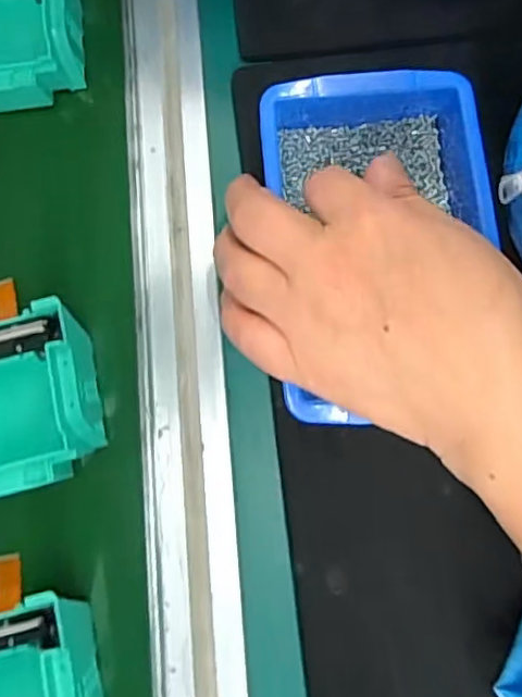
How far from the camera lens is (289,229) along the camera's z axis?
0.246m

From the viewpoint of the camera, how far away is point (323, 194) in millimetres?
254

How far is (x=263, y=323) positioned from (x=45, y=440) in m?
0.128

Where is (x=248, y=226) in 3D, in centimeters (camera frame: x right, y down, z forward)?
(-0.5, -5.3, 25.2)

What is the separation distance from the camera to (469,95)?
0.860ft

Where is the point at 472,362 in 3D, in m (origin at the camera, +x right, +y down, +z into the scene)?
(0.075, 0.001, 0.228)

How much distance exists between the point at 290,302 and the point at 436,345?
5.7cm

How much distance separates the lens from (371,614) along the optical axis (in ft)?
1.061

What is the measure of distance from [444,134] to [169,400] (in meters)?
0.193

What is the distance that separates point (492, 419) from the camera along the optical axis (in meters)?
0.232

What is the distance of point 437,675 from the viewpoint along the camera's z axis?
31.8 centimetres

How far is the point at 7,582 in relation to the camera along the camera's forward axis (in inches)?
13.28

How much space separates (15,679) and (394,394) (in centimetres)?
23.6

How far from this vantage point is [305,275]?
243 millimetres

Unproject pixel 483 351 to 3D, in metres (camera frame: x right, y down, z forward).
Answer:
(0.079, -0.003, 0.227)

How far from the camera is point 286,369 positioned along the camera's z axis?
0.257 meters
